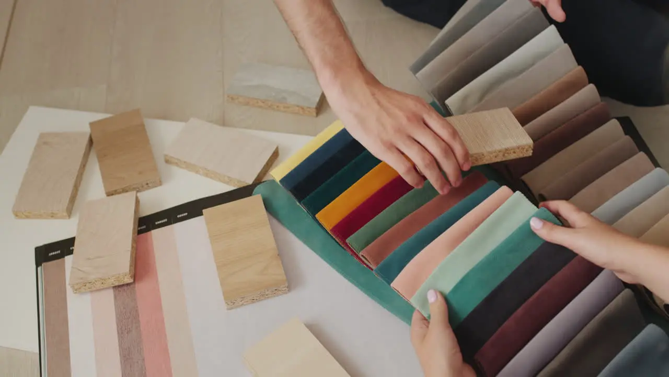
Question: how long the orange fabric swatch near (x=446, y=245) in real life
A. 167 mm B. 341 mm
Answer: A

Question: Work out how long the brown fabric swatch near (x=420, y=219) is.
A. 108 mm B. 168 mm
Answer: B

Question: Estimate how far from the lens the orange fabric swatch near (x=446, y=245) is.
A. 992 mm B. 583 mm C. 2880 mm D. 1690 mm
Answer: A

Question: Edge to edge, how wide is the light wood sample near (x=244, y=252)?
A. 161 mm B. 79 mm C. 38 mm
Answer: B

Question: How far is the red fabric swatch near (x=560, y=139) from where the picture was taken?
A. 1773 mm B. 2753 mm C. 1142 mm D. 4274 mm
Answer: C

